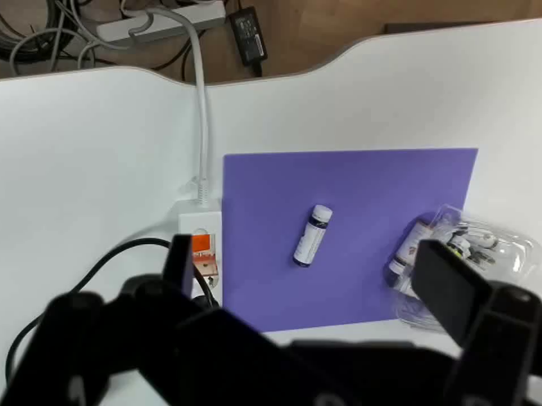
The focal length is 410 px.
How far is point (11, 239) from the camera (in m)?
0.464
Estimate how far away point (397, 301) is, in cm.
59.5
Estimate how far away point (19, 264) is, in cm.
47.8
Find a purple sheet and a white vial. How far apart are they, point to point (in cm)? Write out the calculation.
Purple sheet: at (350, 186), depth ≈ 51.3 cm
White vial: at (313, 236), depth ≈ 50.3 cm
Difference in the image plane ≈ 7.8 cm
Depth difference = 51.3 - 50.3 = 1.0 cm
Straight-line distance = sqrt(difference in the image plane^2 + depth difference^2) = sqrt(7.8^2 + 1.0^2) = 7.9 cm
